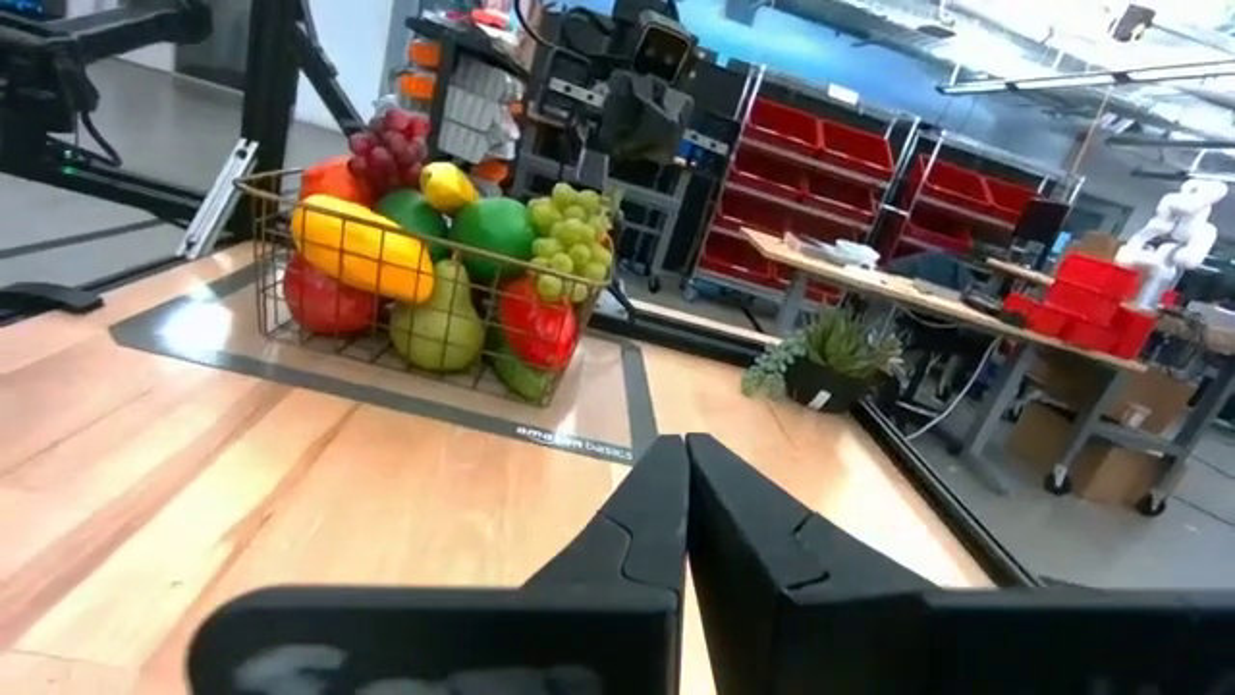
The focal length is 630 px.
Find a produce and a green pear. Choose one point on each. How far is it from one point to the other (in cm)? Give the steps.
Produce: at (367, 257), depth ≈ 45.6 cm
Green pear: at (435, 327), depth ≈ 49.2 cm
Gap across the image ≈ 6.3 cm
Depth gap = 49.2 − 45.6 = 3.6 cm
Distance = √(gap across the image² + depth gap²) = √(6.3² + 3.6²) = 7.3 cm
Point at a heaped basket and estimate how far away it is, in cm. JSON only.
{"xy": [392, 319], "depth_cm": 50.3}
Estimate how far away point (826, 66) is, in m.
4.710
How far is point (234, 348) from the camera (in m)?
0.469
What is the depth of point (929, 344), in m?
3.273
